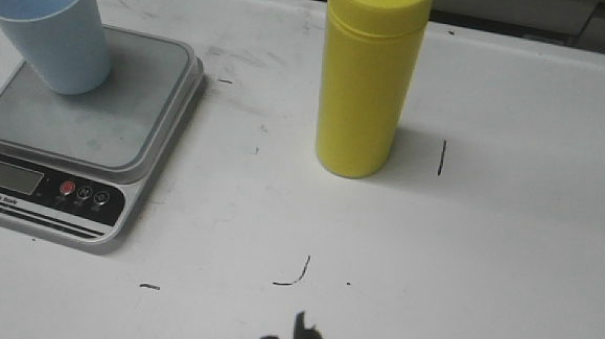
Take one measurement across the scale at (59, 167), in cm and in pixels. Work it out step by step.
Actual size ≈ 14.6 cm
Edges: (1, 90), (154, 168)
Size in pixels = √((154 - 1)² + (168 - 90)²) = 172 px
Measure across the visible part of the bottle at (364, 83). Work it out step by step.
Actual size ≈ 5.8 cm
Edges: (322, 80), (408, 88)
Size in pixels = √((408 - 322)² + (88 - 80)²) = 86 px
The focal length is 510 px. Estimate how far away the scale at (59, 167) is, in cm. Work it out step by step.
Distance = focal length · actual size / size in pixels = 510 · 14.6 / 172 = 43.3 cm
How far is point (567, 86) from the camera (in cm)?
48.1
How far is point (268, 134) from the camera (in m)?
0.451
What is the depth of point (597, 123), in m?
0.459
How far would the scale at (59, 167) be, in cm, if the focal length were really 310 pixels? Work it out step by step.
Distance = focal length · actual size / size in pixels = 310 · 14.6 / 172 = 26.3 cm
